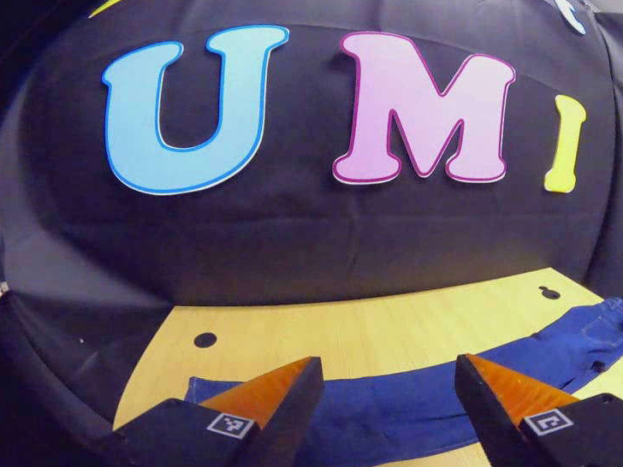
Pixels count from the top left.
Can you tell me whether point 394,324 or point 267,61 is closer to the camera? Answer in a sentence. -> In the depth comparison of point 394,324 and point 267,61, the closer one is point 267,61.
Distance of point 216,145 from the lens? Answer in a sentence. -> The distance between the lens and point 216,145 is 388mm.
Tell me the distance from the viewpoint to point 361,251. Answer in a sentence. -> Along the camera's viewing axis, point 361,251 is 491mm out.
